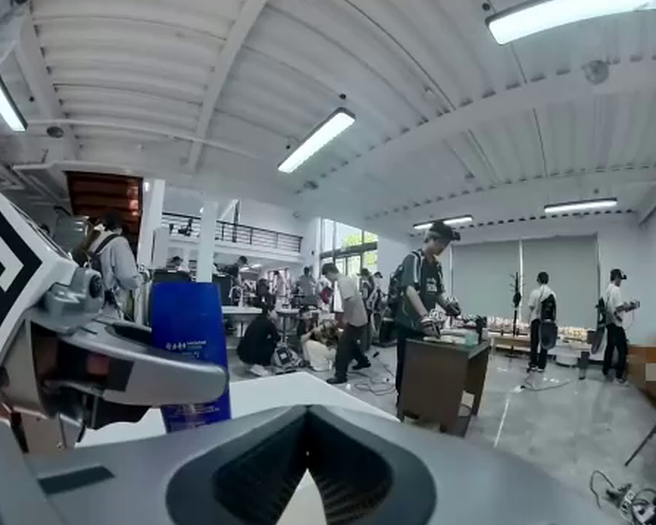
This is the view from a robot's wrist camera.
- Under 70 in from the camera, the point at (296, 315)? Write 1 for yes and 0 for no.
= 0
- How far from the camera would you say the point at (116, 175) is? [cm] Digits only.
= 254.9
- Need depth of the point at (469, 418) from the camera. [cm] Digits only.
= 126.4
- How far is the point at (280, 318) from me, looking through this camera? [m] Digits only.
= 3.461
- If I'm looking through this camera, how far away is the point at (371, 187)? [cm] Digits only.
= 381.5
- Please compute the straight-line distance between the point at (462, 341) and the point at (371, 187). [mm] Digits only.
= 3050
